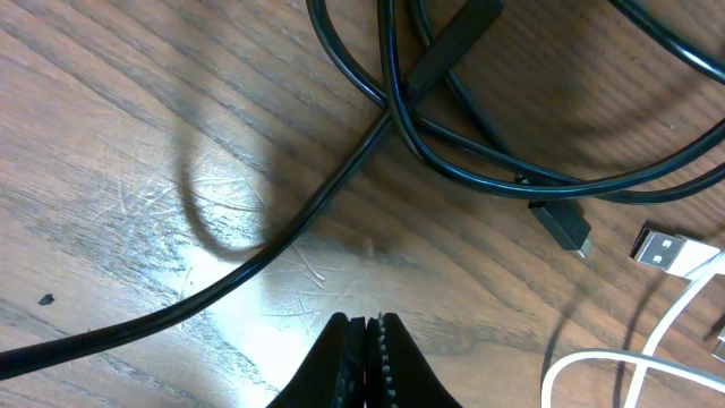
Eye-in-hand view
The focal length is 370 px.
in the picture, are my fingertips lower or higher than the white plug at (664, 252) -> lower
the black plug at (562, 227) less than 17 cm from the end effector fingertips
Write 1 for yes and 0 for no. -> 1
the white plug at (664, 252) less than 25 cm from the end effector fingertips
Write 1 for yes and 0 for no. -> 1
